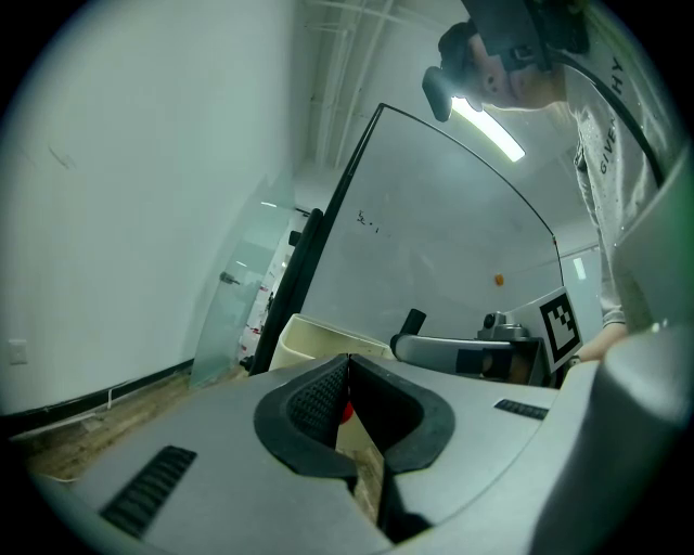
**Question:** Along the viewing direction, how far away is the tray located at (315, 336)?
**Answer:** 18.1 centimetres.

**Question:** Which of the spot at pixel (231, 257) or the spot at pixel (305, 184) is the shorter distance from the camera?
**Answer:** The spot at pixel (231, 257).

**Question:** Camera-to-spot at pixel (337, 330) range?
**Answer:** 24.0 centimetres.

